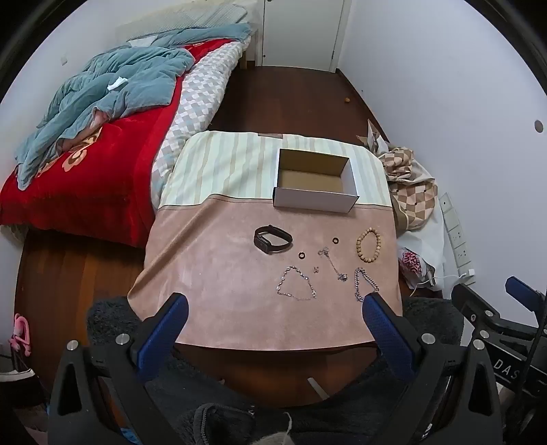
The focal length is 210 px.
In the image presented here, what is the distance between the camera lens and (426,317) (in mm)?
340

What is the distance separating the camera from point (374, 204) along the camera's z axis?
0.502 meters

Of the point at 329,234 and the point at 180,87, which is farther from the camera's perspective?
the point at 180,87

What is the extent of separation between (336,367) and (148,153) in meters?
1.021

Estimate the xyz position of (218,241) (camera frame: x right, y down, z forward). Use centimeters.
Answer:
(-11.8, 1.9, 42.9)

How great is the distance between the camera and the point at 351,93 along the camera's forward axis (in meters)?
1.649

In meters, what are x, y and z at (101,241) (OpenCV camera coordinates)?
(-0.952, 0.051, 0.855)

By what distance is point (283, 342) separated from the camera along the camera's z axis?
351 millimetres

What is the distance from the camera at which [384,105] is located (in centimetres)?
119.5

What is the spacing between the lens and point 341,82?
178.9cm

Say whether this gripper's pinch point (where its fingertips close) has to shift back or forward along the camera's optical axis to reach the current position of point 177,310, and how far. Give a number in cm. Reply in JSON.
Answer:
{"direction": "back", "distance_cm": 3.7}

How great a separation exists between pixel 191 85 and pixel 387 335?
98.6 cm

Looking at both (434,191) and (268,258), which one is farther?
(434,191)

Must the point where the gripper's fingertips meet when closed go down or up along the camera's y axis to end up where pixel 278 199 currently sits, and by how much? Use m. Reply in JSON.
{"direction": "up", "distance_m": 0.105}

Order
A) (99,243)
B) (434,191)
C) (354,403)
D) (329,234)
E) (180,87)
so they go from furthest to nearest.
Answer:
(99,243) → (434,191) → (180,87) → (329,234) → (354,403)

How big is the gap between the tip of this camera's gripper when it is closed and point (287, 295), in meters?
0.276

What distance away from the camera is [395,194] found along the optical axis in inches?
34.14

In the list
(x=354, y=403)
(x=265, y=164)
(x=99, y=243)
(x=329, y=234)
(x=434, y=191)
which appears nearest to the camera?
(x=354, y=403)

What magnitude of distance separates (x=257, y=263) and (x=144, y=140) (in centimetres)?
48.4

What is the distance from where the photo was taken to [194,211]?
1.450ft

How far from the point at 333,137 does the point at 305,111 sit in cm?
35.9

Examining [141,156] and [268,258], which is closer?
[268,258]

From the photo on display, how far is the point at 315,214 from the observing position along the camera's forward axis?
47.6cm

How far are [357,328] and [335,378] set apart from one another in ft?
1.785

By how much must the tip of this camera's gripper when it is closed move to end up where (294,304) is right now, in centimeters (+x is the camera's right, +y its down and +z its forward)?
(3.7, 10.3, 25.4)

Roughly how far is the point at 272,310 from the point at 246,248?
136 millimetres

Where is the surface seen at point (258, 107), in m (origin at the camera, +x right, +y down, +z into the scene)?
(-0.128, -0.953, 1.405)
